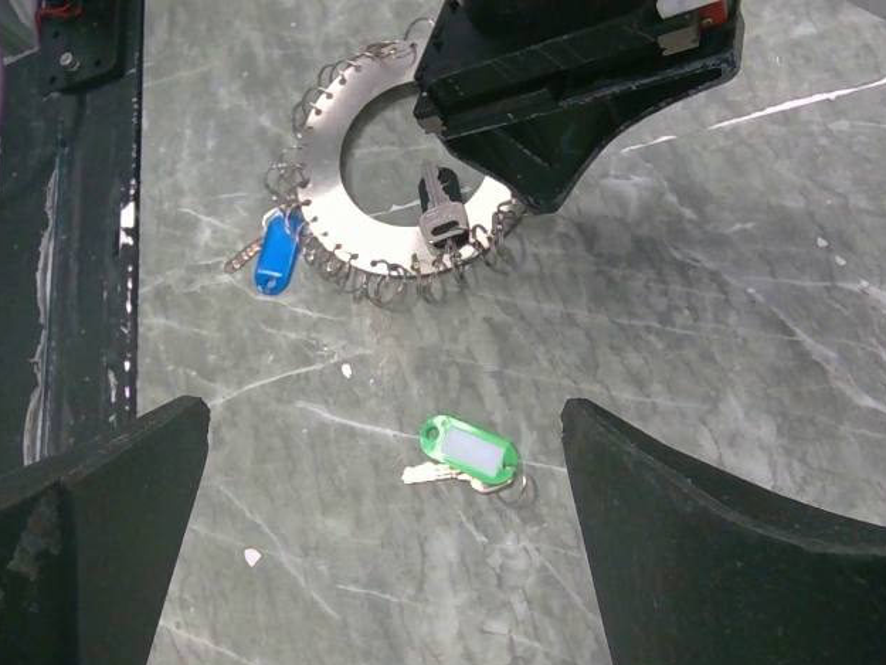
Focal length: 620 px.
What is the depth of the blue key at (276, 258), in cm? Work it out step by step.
Real size ≈ 4.8 cm
Edges: (269, 293), (286, 211)
Apparent size = sqrt((286 - 269)^2 + (293 - 211)^2) = 84 px
Distance = focal length * real size / apparent size = 620 * 4.8 / 84 = 35.4 cm
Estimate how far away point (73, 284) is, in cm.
39.4
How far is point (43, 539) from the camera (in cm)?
8.3
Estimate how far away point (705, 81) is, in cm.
17.4
